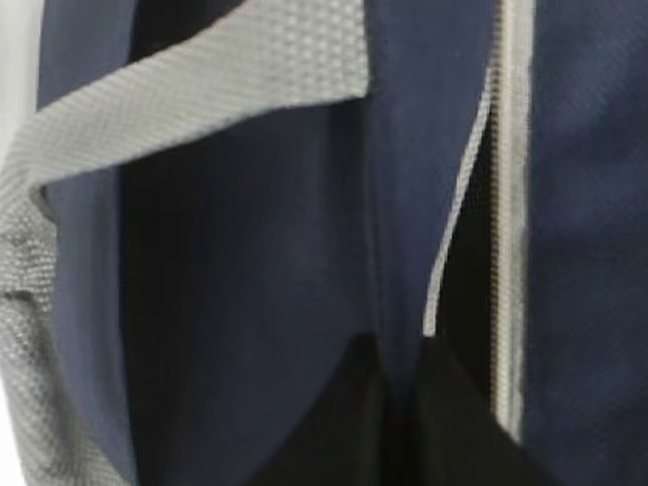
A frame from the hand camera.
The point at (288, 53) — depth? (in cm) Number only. 10.5
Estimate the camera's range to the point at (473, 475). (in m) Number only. 0.080
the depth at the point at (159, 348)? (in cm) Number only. 14.8
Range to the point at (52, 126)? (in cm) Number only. 13.3
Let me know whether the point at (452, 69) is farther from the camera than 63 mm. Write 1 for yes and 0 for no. 1
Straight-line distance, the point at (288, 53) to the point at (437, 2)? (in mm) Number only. 22
